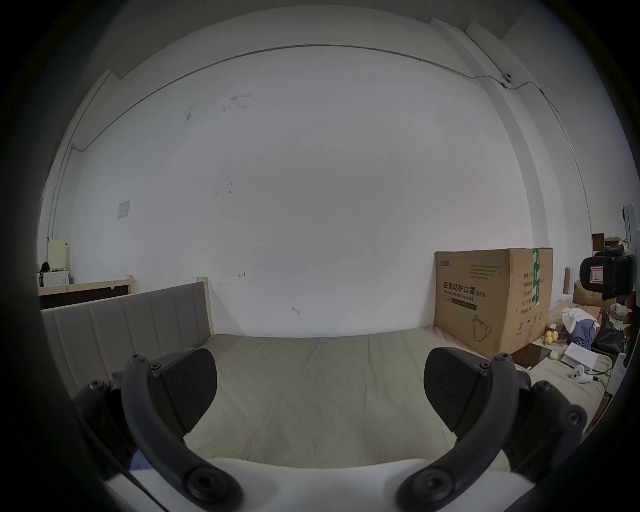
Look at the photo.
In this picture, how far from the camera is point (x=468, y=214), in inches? 43.3 inches
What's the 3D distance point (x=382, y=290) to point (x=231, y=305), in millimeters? 958 millimeters
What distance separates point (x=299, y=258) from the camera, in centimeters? 110.9 centimeters
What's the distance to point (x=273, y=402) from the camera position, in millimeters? 490 millimeters
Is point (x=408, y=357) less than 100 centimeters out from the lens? Yes
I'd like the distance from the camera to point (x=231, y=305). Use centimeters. 110.4 centimeters
